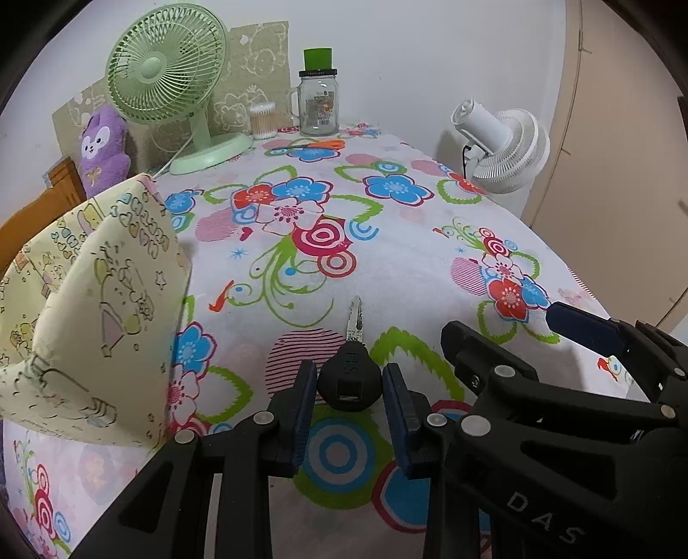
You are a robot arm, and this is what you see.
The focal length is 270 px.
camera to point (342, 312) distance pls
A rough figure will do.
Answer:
About 0.17 meters.
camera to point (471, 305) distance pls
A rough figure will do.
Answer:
About 0.18 meters.
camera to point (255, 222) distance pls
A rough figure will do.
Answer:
About 0.24 meters.
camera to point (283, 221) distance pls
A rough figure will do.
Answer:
About 0.24 meters.
